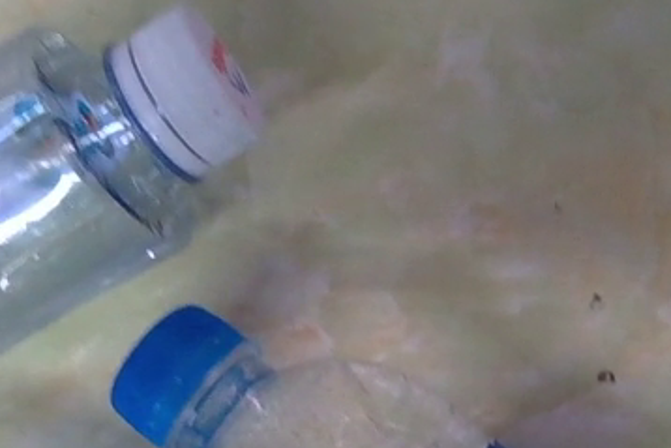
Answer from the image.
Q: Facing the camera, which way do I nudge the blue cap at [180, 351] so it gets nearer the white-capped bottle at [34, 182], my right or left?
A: right
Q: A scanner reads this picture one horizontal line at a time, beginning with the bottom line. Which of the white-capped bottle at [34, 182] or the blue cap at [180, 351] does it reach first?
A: the blue cap
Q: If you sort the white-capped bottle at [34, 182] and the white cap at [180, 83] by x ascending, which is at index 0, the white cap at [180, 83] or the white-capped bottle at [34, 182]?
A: the white-capped bottle
